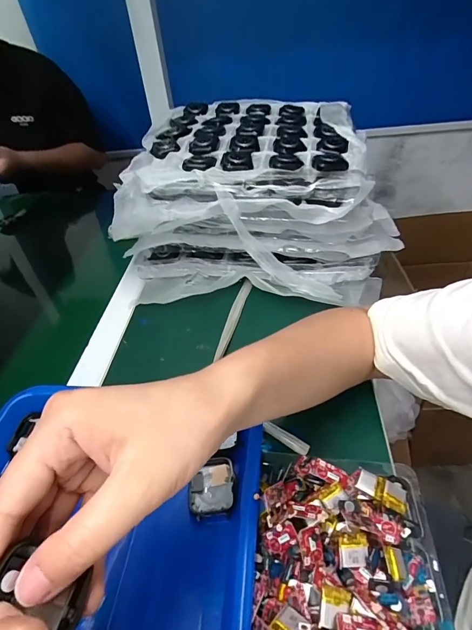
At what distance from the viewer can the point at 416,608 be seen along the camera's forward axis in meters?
0.23

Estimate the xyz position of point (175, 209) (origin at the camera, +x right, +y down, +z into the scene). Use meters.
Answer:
(-0.072, -0.125, 0.434)

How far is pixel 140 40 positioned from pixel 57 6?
1.662 ft

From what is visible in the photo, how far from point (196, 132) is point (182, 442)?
0.45 m

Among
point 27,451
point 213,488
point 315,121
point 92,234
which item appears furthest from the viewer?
point 92,234

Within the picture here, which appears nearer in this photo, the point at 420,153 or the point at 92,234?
the point at 420,153

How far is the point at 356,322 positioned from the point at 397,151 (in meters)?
0.87

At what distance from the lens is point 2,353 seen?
64.42 inches

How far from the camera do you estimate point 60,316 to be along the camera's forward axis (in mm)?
996

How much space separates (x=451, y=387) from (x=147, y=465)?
228 mm

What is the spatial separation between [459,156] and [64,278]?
1123 millimetres

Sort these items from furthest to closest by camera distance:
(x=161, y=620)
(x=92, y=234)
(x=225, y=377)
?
(x=92, y=234), (x=161, y=620), (x=225, y=377)

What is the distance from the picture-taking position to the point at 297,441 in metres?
0.33

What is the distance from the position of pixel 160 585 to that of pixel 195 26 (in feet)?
2.33

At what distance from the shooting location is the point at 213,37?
1.829ft

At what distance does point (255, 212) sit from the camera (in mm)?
426

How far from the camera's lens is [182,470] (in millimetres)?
159

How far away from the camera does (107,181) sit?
45.89 inches

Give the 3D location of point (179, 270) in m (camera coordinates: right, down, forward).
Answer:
(-0.079, -0.061, 0.507)

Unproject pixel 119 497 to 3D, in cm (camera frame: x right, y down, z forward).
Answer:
(-4.6, 7.2, 14.5)

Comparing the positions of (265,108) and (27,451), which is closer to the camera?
(27,451)

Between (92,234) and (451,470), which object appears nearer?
(451,470)

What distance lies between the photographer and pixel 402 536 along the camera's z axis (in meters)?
0.26
